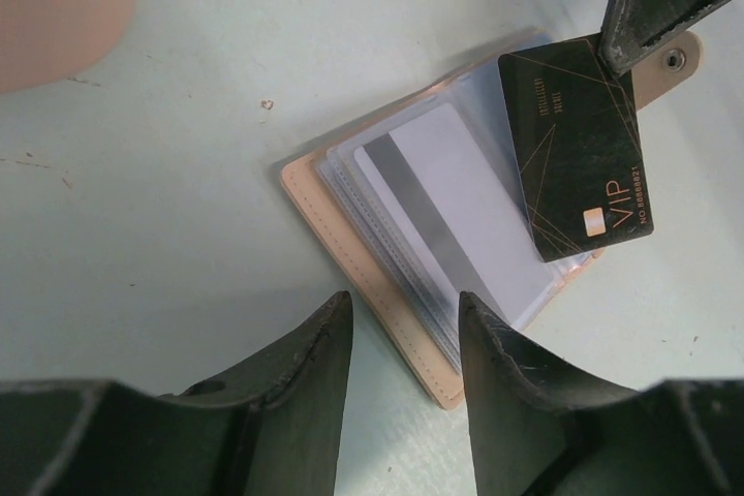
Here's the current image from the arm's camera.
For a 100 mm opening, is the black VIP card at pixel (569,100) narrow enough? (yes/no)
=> yes
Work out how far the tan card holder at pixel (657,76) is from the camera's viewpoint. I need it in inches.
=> The camera is 8.1 in from the tan card holder at pixel (657,76).
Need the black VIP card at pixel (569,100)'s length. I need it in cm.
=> I'd put the black VIP card at pixel (569,100) at 8.5 cm.
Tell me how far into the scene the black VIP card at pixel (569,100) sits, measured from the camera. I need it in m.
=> Maybe 0.178 m.
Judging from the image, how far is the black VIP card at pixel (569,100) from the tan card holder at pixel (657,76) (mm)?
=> Around 63 mm.
